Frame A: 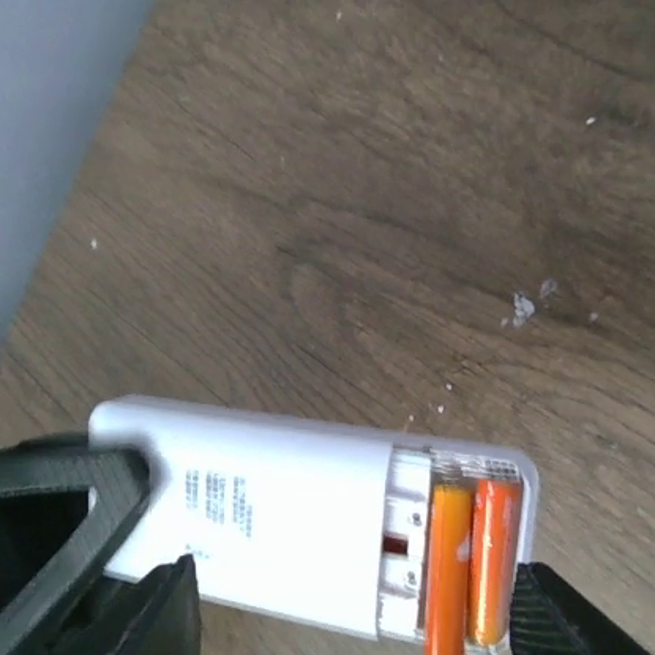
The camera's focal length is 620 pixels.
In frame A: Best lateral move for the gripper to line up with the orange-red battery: right.
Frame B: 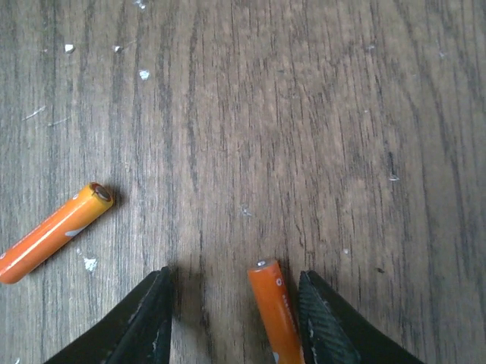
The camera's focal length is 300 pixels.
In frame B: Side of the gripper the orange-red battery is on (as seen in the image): left
